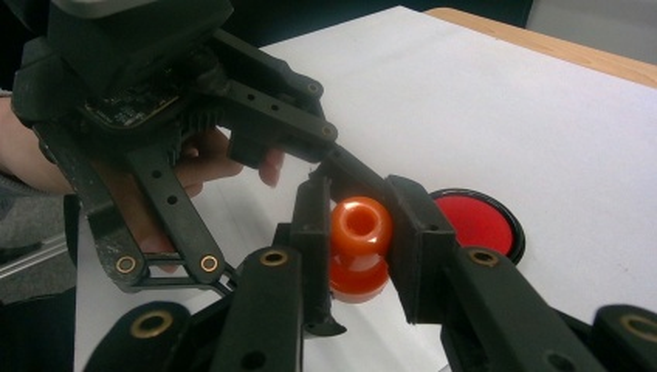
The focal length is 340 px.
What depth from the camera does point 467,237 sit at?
20.1 centimetres

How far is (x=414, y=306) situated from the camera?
2.91 inches

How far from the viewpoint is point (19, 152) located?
0.138 metres

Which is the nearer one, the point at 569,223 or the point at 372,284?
the point at 372,284

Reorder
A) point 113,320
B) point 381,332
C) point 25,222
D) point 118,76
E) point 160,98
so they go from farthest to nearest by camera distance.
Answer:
1. point 25,222
2. point 113,320
3. point 381,332
4. point 160,98
5. point 118,76

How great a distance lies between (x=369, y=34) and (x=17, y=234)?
4.770 feet

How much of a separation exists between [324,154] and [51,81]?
93mm

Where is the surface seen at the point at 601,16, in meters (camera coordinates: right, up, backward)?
(1.055, 0.651, -1.288)

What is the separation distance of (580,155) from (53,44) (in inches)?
12.54

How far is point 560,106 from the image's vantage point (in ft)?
1.012

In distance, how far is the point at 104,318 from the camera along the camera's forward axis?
0.200 m

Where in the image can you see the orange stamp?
(358, 247)

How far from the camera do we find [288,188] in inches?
10.48

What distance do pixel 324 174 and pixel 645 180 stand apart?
0.241 metres

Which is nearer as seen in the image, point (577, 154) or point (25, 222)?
point (577, 154)

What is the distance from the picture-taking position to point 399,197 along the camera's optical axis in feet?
0.270

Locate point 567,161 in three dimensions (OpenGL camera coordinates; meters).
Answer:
(0.183, 0.018, -0.255)

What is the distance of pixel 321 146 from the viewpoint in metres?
0.139
